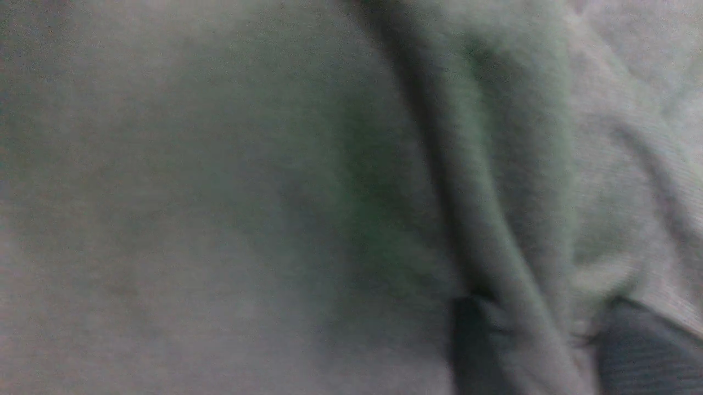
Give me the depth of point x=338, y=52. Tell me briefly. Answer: 13.4 centimeters, roughly.
